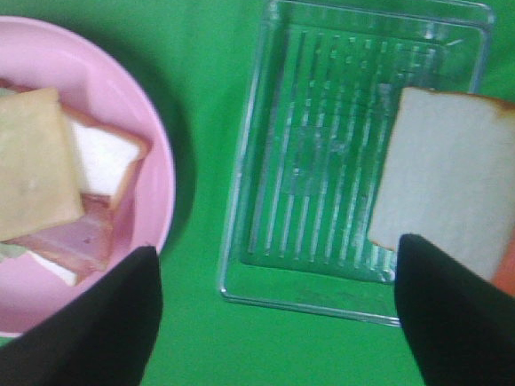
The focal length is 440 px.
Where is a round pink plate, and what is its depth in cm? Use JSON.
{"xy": [30, 52], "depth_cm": 30.3}
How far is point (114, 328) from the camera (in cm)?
8.9
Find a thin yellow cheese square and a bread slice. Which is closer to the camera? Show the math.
Thin yellow cheese square: pixel (32, 188), depth ≈ 29.4 cm
Bread slice: pixel (466, 172), depth ≈ 21.3 cm
Compare the depths: 21.3 < 29.4
Answer: bread slice
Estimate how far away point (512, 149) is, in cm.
18.8
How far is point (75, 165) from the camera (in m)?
0.296
